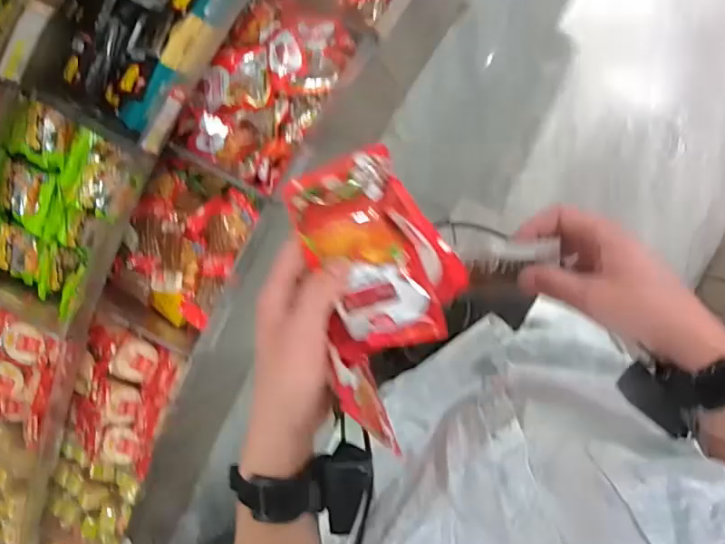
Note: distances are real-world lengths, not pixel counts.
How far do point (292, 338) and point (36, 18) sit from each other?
0.511m

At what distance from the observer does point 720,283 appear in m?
1.186

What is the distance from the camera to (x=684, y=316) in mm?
331

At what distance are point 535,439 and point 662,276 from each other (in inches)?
5.66

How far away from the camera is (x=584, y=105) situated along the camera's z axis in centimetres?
129.5

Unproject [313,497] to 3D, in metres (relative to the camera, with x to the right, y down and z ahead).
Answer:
(-0.041, 0.163, 0.385)

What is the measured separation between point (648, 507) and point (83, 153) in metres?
0.765

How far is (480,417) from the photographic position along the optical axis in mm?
418

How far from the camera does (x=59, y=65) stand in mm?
697

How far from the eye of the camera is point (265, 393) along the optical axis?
35.4cm

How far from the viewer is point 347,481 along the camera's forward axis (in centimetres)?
36.8

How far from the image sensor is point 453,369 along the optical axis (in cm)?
51.1

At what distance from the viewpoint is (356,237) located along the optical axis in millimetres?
352

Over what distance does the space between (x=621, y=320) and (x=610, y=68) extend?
1.183 meters

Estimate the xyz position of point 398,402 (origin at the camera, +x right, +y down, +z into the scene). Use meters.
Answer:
(0.032, 0.123, 0.516)

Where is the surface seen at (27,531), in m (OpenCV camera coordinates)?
(-0.679, 0.492, 0.862)
